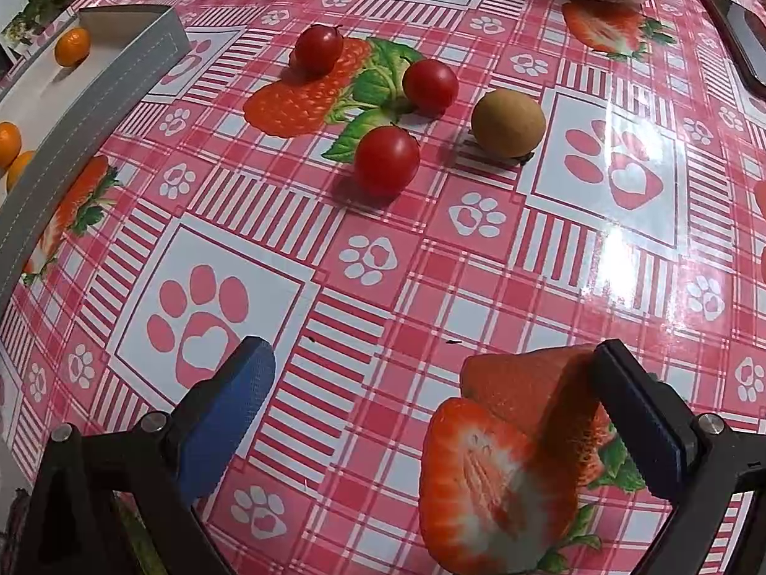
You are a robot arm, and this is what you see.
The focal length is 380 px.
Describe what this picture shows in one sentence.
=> A two-fingered gripper is over a pink and white tablecloth printed with paw prints and strawberries, with three small red round fruits, a brown round one, and a grey-sided box holding small orange fruits.
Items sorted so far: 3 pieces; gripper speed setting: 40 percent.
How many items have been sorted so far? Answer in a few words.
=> 3 pieces
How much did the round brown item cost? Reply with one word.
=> Unknown
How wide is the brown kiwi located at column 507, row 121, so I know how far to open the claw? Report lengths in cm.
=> 2.7 centimeters
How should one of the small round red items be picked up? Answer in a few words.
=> Gently, with a light grip.
